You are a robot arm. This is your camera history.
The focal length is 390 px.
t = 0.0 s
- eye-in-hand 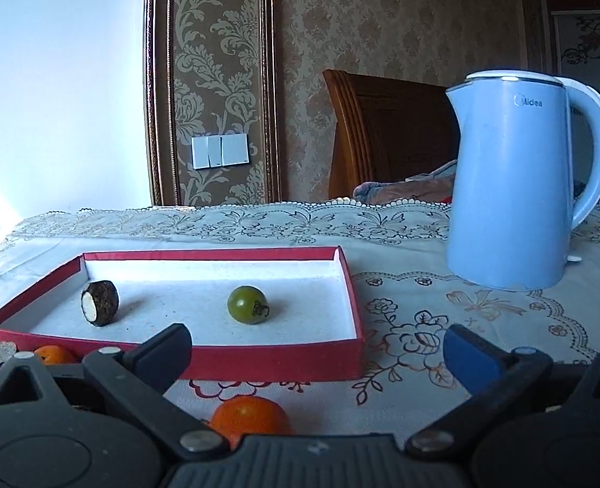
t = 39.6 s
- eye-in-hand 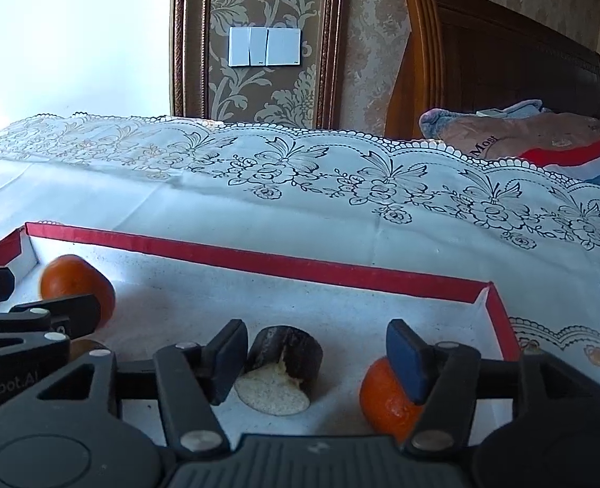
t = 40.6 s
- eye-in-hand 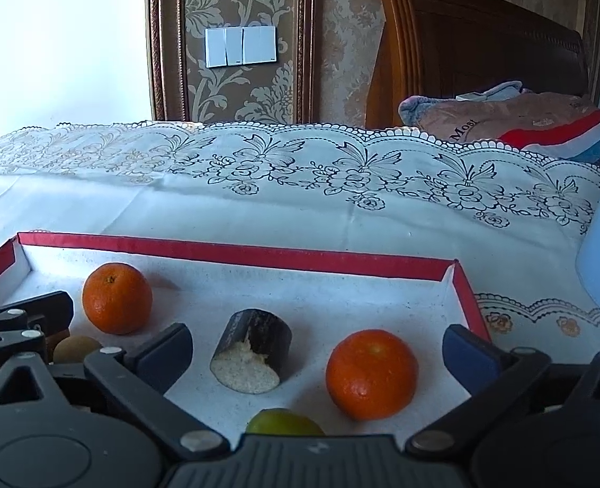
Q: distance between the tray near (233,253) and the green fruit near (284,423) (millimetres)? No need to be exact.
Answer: They're about 122 mm apart.
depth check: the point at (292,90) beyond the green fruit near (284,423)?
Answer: Yep
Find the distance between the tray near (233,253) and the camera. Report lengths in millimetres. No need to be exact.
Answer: 238 mm from the camera.
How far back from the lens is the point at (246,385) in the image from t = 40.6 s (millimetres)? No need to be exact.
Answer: Estimated at 179 mm.
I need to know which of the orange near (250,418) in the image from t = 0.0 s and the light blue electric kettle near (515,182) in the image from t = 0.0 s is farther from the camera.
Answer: The light blue electric kettle is deeper.
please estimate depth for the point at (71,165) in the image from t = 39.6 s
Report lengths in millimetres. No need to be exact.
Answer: About 403 mm from the camera.
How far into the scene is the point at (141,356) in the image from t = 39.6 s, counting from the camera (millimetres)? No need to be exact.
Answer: Roughly 192 mm from the viewpoint.
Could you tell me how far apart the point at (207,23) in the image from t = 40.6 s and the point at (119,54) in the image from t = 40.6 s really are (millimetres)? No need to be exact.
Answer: 202 mm or so.
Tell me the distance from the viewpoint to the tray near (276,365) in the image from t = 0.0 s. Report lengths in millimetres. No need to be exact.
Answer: I'd say 255 mm.
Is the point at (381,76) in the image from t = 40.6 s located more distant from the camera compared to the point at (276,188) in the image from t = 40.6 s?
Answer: Yep
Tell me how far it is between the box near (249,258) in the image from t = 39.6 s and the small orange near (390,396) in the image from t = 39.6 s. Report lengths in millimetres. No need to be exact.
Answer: approx 113 mm
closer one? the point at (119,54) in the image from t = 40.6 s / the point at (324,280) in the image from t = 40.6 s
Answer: The point at (324,280) in the image from t = 40.6 s, by the look of it.
